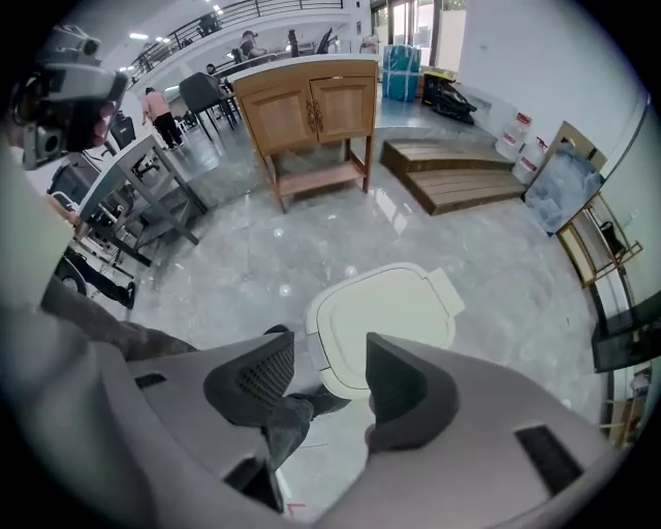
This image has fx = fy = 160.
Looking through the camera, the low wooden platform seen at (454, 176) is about 0.92 m away.
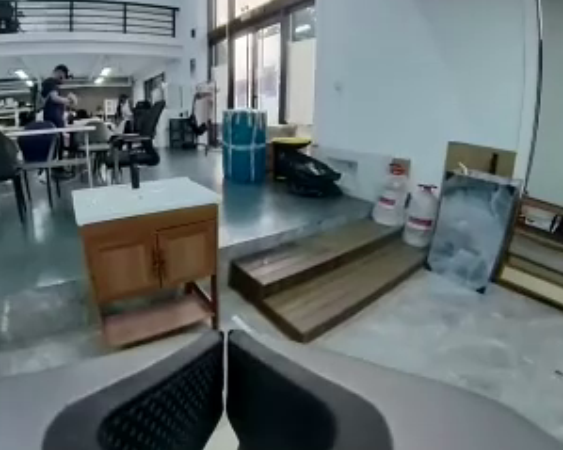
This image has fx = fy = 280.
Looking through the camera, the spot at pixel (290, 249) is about 2.06 m away.
